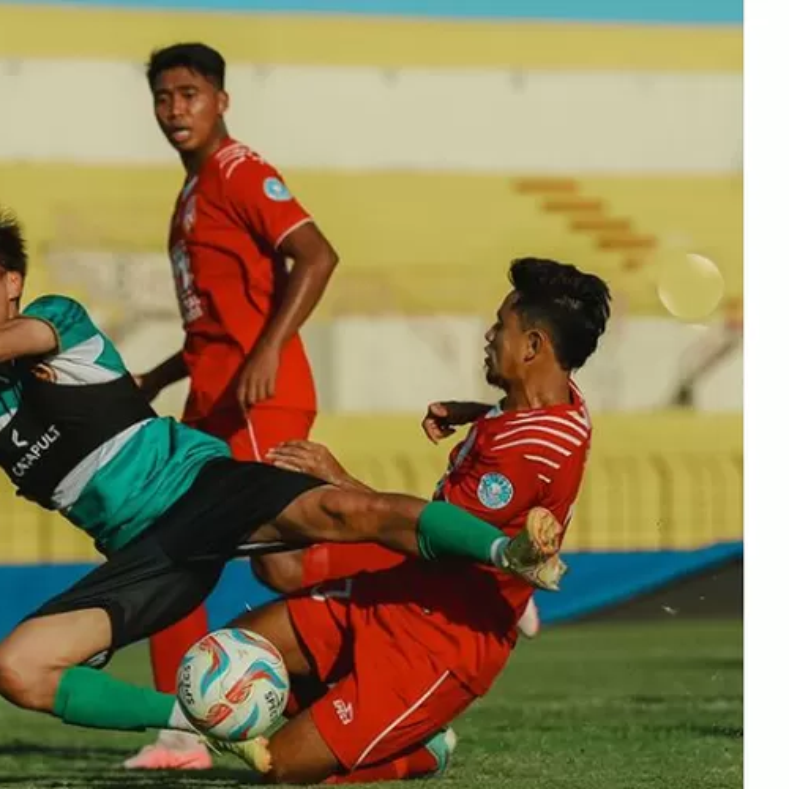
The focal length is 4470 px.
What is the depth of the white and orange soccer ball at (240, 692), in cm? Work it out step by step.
Edges: (233, 627), (233, 742)
Physical size ≈ 28.3 cm
Apparent size = 742 − 627 = 115 px
Depth = focal length × physical size ÷ apparent size = 4470 × 28.3 ÷ 115 = 1100.0 cm
